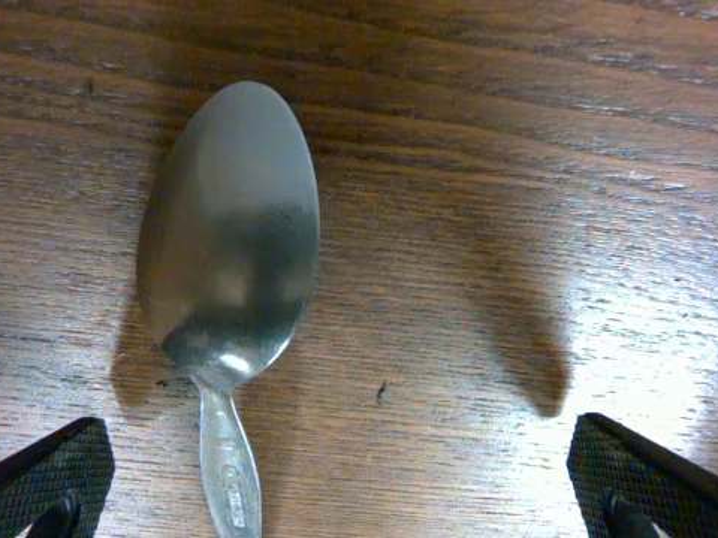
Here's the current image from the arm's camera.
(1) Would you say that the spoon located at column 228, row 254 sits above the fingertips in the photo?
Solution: yes
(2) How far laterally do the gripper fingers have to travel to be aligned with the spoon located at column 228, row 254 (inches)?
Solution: 0.7 to the left
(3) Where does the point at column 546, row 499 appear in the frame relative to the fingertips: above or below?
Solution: below
